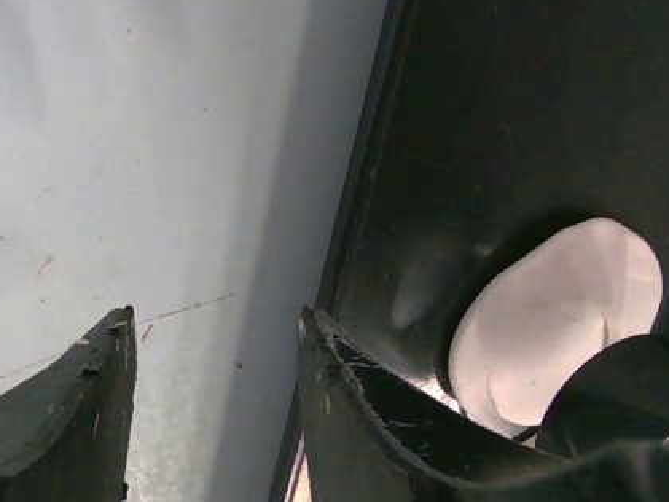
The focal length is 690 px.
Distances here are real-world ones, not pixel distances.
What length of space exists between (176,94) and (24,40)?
40 mm

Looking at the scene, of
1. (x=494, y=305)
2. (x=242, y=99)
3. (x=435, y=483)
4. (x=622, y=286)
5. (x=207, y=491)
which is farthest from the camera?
(x=622, y=286)

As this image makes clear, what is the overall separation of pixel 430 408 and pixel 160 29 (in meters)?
0.118

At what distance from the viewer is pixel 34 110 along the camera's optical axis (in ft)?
0.513

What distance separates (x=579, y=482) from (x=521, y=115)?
0.692 feet

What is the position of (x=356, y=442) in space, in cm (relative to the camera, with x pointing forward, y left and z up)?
(8.3, -0.2, -2.3)

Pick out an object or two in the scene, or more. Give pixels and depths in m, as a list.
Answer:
- dough (561, 300): 0.274 m

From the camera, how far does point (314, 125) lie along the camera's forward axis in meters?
0.199

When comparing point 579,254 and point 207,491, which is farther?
point 579,254

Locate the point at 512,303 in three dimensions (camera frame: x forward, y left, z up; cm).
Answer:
(26.1, -6.2, -1.9)

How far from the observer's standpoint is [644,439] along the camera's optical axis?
8.39 inches

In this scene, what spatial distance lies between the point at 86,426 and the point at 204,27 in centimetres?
11.7

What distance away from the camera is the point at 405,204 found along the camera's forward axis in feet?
0.742

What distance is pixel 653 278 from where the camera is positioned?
0.296 metres

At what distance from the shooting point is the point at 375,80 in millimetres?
201

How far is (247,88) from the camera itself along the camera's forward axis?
18.3 cm

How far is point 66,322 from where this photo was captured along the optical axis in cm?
18.2

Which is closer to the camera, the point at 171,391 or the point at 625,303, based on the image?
the point at 171,391
